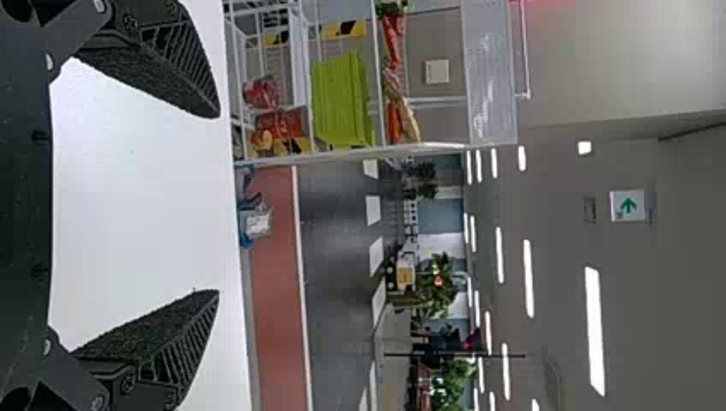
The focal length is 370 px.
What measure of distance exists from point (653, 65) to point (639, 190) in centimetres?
121.1

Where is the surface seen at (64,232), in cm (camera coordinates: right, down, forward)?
(-21.7, 2.0, 26.6)

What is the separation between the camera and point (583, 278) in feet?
13.134

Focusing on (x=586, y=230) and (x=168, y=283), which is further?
(x=586, y=230)

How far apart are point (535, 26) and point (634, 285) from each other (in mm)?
2327

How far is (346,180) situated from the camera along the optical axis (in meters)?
5.224

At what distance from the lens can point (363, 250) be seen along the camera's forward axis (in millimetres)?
6172

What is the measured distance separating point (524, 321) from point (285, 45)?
6.244 meters

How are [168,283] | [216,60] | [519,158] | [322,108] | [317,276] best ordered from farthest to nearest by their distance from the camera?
[519,158] → [317,276] → [322,108] → [216,60] → [168,283]

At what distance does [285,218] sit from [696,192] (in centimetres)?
272.5

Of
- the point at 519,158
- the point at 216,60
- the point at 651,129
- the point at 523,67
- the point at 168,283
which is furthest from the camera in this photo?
the point at 519,158

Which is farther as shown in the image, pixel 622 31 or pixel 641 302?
pixel 641 302

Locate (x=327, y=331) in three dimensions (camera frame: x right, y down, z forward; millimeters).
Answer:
(-363, 1307, 3794)

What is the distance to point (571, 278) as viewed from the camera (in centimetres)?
433.4

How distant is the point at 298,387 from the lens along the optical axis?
9.520ft

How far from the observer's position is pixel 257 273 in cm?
235.8

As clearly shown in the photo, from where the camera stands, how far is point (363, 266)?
6074 mm

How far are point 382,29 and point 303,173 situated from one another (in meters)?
2.098

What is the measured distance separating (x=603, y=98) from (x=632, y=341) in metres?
2.321

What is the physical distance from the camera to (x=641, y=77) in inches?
71.97

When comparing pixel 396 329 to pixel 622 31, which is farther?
pixel 396 329

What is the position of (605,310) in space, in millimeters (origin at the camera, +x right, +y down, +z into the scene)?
(2313, 1023, 3510)

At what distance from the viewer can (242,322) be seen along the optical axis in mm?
500
